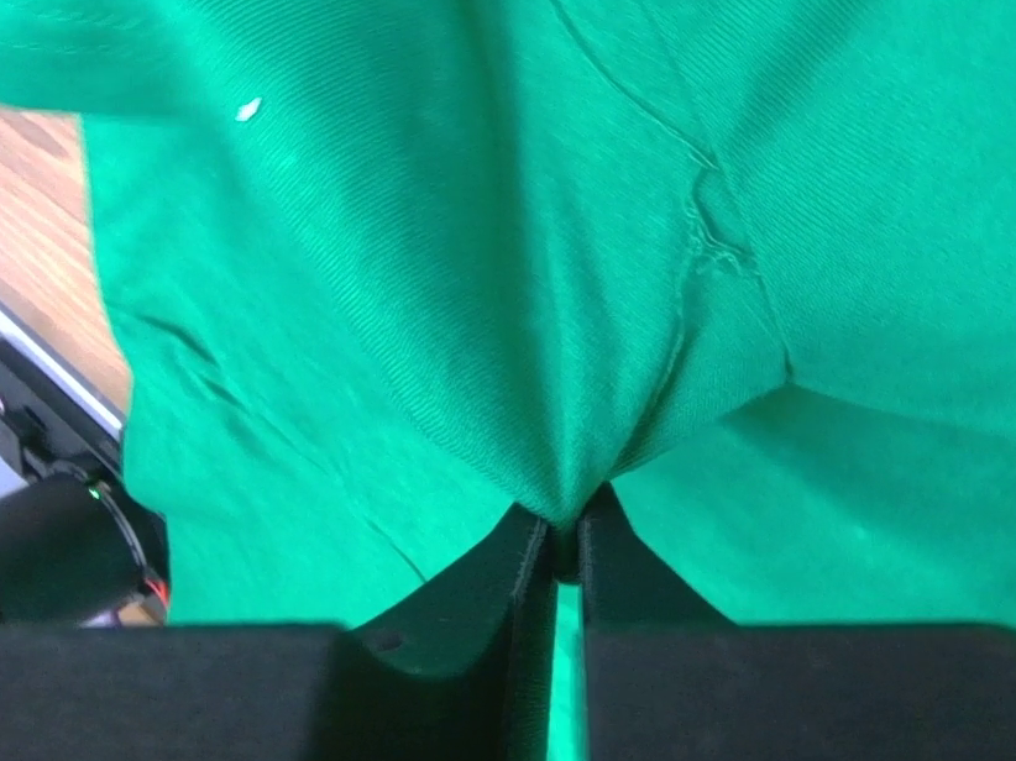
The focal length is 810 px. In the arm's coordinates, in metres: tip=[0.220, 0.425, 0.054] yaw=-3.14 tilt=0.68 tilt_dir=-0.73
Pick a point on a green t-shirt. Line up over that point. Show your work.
Green t-shirt: at (859, 227)
Spot straight below the gripper: (629, 440)
Offset right in the picture: about 0.038 m
Offset up in the picture: about 0.046 m
Picture right, in the arm's axes = (cos(yaw), sin(yaw)) = (cos(-3.14), sin(-3.14)) = (-1.000, -0.002)
Picture up, in the arm's axes = (-sin(yaw), cos(yaw)) = (0.002, -1.000)
Move = offset right * picture right + offset up * picture up = 0.038 * (-1.000, -0.002) + 0.046 * (0.002, -1.000) = (-0.038, -0.046) m
Goal = tip + move = (0.220, 0.425) + (-0.038, -0.046) = (0.182, 0.379) m
Distance to move = sqrt((-0.038)^2 + (-0.046)^2) = 0.060 m
Lined up already (within 0.02 m)? 0.060 >= 0.02, so no
